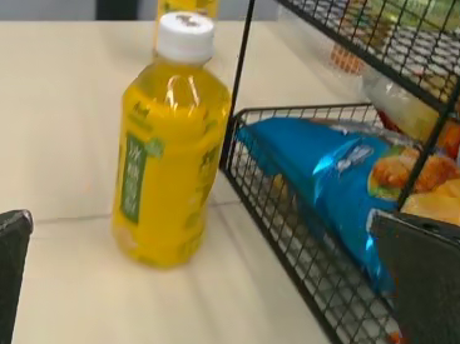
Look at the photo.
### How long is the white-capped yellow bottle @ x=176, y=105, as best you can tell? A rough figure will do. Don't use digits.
Fifteen centimetres.

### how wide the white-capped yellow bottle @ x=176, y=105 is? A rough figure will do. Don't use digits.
Six centimetres.

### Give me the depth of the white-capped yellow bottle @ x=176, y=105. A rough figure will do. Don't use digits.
Twenty-six centimetres.

